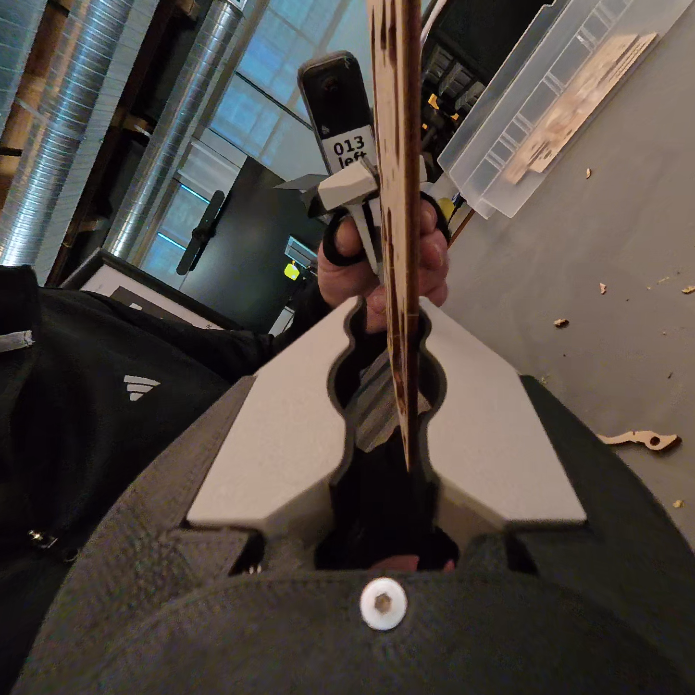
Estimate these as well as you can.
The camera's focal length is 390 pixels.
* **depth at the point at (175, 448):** 79 mm
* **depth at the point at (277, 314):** 4033 mm
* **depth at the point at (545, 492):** 65 mm
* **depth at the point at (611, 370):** 211 mm
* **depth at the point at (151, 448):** 296 mm
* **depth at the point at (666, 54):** 337 mm
